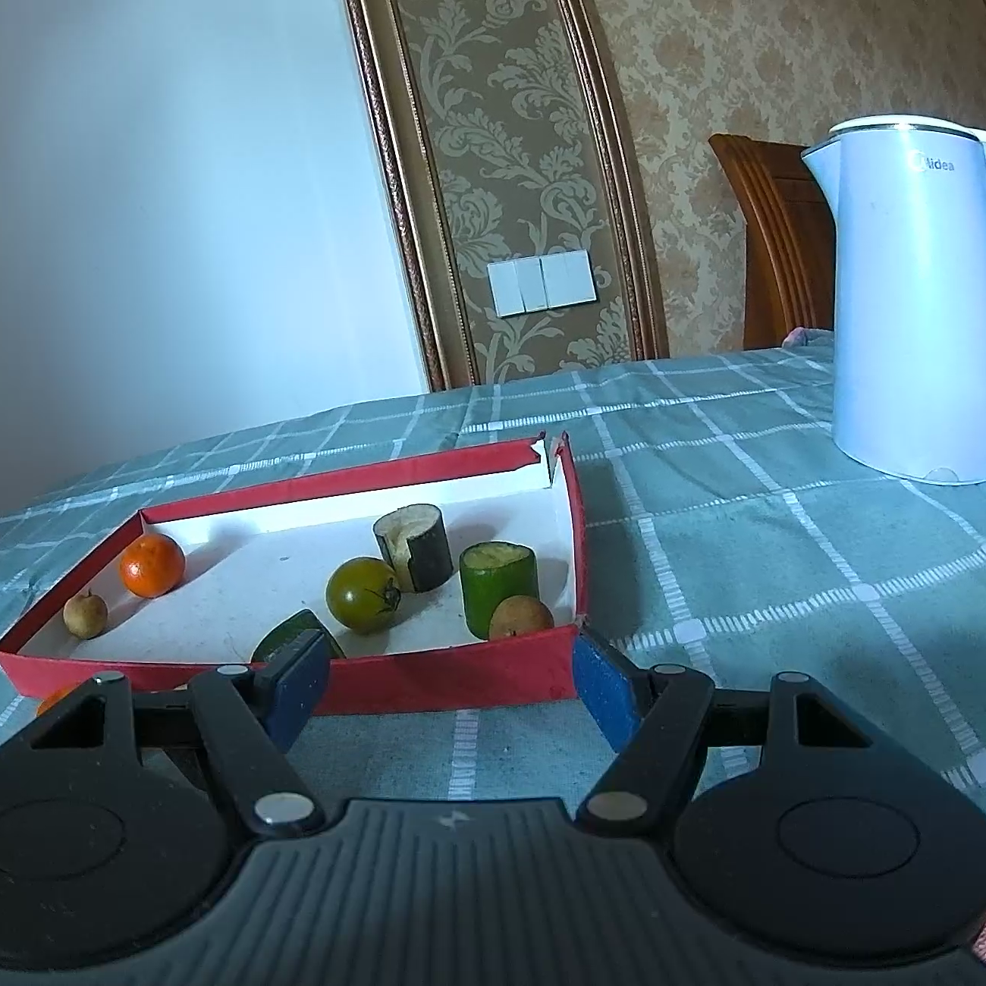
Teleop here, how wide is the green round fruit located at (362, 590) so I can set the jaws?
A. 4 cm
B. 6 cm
A
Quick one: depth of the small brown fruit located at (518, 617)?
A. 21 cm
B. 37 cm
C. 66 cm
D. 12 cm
A
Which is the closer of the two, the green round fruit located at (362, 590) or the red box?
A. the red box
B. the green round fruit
B
